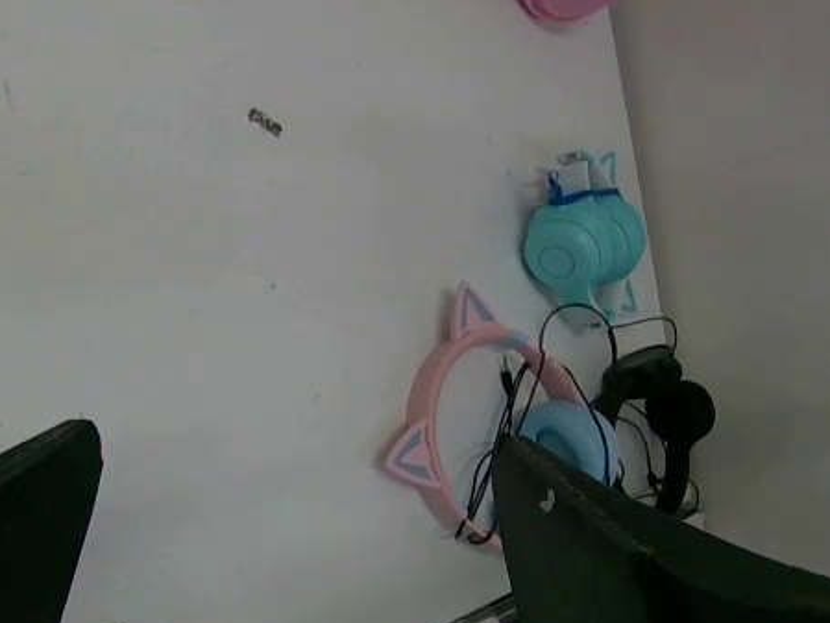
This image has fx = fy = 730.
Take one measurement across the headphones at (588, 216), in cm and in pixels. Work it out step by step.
Actual size: about 14.4 cm
Edges: (576, 304), (597, 159)
Size in pixels = sqrt((597 - 576)^2 + (304 - 159)^2) = 147 px
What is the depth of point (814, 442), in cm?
75.5
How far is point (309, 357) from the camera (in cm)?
50.4
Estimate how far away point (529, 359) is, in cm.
62.3
